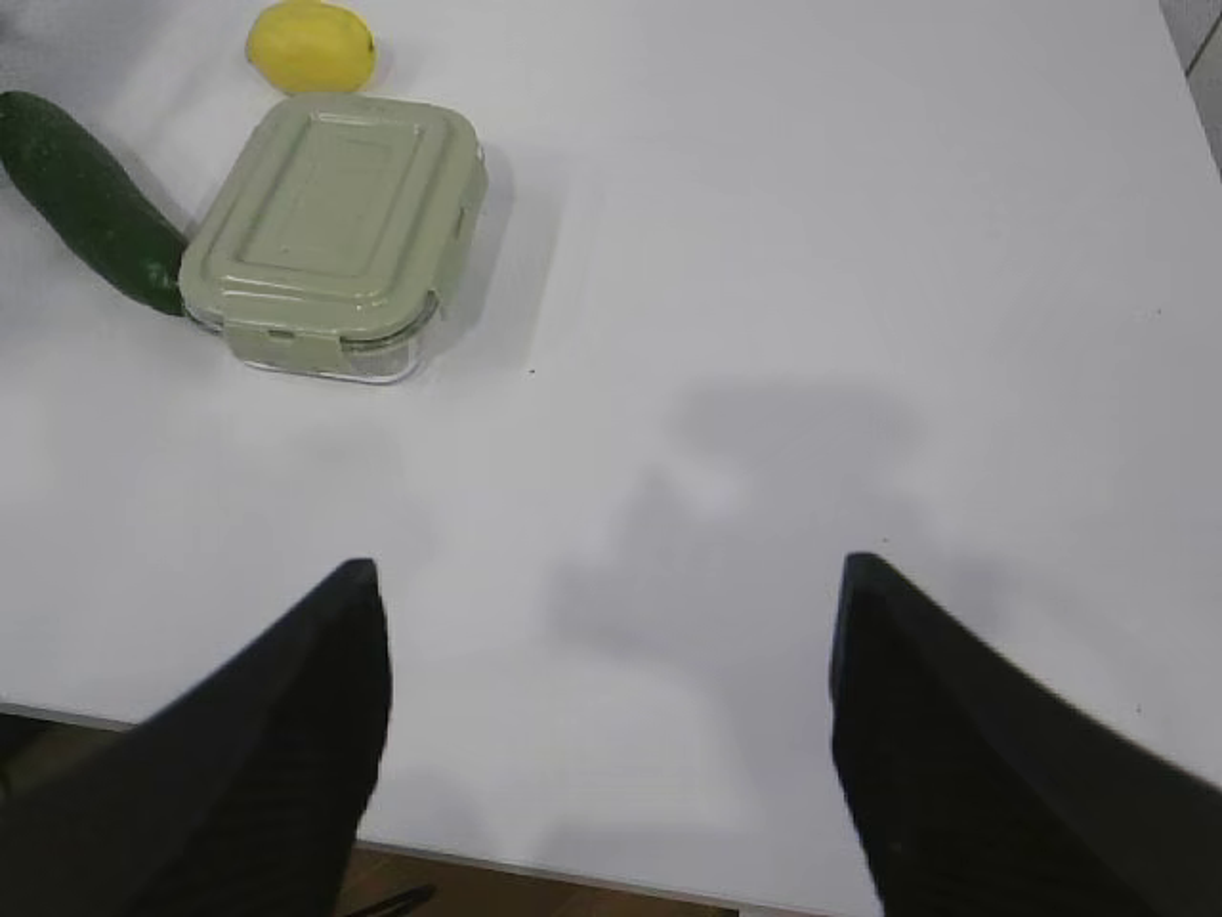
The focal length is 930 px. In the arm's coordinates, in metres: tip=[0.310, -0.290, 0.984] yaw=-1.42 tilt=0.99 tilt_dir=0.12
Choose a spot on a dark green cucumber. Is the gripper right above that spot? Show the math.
Dark green cucumber: at (86, 203)
Spot straight below the gripper: (570, 857)
Offset right in the picture ≈ -0.210 m
Offset up in the picture ≈ 0.260 m
Picture right, in the arm's axes = (cos(yaw), sin(yaw)) = (cos(-1.42), sin(-1.42)) = (0.150, -0.989)
Picture up, in the arm's axes = (-sin(yaw), cos(yaw)) = (0.989, 0.150)
Move = offset right × picture right + offset up × picture up = -0.210 × (0.150, -0.989) + 0.260 × (0.989, 0.150) = (0.226, 0.247) m
Goal = tip + move = (0.310, -0.290) + (0.226, 0.247) = (0.536, -0.043) m
Distance to move = √(0.226² + 0.247²) = 0.335 m
Lined up (within 0.02 m)? 0.335 ≥ 0.02, so no
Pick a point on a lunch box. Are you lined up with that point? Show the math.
Lunch box: at (342, 230)
Spot straight below the gripper: (570, 857)
Offset right in the picture ≈ -0.093 m
Offset up in the picture ≈ 0.227 m
Picture right, in the arm's axes = (cos(yaw), sin(yaw)) = (cos(-1.42), sin(-1.42)) = (0.150, -0.989)
Picture up, in the arm's axes = (-sin(yaw), cos(yaw)) = (0.989, 0.150)
Move = offset right × picture right + offset up × picture up = -0.093 × (0.150, -0.989) + 0.227 × (0.989, 0.150) = (0.211, 0.126) m
Goal = tip + move = (0.310, -0.290) + (0.211, 0.126) = (0.521, -0.164) m
Distance to move = √(0.211² + 0.126²) = 0.246 m
Lined up (within 0.02 m)? 0.246 ≥ 0.02, so no
